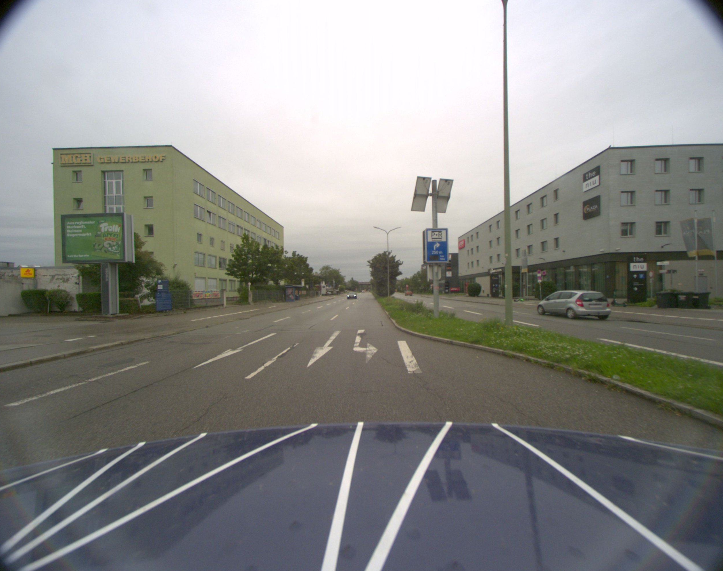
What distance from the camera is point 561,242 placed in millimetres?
33126

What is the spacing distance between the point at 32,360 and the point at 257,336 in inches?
232

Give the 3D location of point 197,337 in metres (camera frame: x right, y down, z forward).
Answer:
(-6.79, 2.17, 10.77)

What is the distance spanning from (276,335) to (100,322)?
10998 mm

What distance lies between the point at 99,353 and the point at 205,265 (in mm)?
32512

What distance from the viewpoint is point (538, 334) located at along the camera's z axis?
715 cm

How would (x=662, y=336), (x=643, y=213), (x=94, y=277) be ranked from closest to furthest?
(x=662, y=336) → (x=94, y=277) → (x=643, y=213)

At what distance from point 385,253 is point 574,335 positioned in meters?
36.7

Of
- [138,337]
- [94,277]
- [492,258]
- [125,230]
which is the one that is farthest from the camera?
[492,258]

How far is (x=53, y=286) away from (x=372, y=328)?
2259 cm

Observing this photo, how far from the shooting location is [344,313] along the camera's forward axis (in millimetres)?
19468

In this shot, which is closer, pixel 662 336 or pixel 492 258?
pixel 662 336

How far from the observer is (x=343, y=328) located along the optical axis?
459 inches

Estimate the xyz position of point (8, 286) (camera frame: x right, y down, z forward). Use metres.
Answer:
(-22.17, 0.11, 16.41)

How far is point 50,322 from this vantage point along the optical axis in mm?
13793

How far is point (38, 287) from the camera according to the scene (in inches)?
702

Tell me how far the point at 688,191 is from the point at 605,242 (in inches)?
348

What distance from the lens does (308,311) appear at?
22419mm

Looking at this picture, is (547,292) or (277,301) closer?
(547,292)

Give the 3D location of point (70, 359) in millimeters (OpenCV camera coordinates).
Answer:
(-8336, 2125, 7454)

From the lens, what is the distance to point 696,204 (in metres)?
26.0

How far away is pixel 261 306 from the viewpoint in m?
28.2

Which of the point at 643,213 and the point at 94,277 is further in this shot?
the point at 643,213
